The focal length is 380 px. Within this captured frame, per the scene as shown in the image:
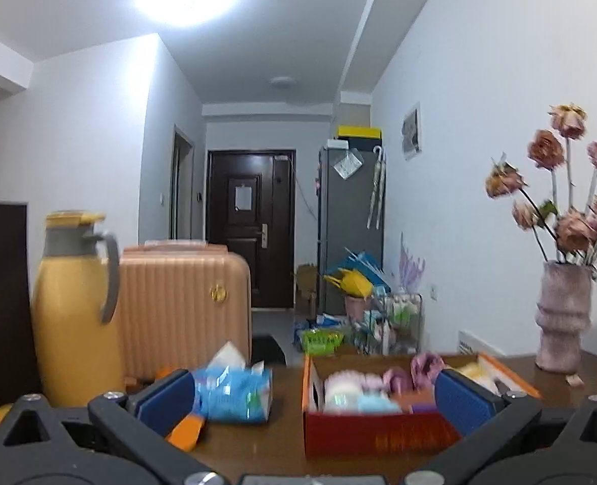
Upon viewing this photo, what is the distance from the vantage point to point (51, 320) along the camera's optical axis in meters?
0.422

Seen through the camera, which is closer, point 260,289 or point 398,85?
point 398,85

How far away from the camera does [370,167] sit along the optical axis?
3.170 m

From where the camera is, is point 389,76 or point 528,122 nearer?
point 528,122

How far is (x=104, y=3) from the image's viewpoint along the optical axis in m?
2.051

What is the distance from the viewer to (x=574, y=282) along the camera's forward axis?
0.618 m

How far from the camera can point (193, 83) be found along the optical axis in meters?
3.841

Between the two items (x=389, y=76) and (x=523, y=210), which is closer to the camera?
(x=523, y=210)

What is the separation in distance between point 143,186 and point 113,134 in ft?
1.641

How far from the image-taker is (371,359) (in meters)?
0.619

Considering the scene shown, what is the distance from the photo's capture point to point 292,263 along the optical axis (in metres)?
4.869

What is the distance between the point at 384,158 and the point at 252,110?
2.162 m

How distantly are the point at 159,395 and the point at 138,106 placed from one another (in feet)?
9.930

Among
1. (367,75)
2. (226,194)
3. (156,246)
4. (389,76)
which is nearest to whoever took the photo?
(156,246)

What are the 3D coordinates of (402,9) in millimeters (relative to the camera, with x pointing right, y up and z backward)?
(660, 1574, -2106)

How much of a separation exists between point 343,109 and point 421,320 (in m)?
2.482

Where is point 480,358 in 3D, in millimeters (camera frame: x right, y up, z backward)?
(327, -203, -599)

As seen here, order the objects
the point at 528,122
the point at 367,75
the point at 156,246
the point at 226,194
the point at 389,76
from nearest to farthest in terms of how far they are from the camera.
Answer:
the point at 156,246 < the point at 528,122 < the point at 389,76 < the point at 367,75 < the point at 226,194

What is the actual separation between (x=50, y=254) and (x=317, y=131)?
465.5cm

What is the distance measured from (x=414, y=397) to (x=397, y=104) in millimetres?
2655

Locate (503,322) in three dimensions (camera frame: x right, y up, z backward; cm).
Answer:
(77.3, -28.9, -125.1)

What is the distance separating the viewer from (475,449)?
6.3 centimetres

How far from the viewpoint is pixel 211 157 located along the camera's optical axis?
483.0 cm
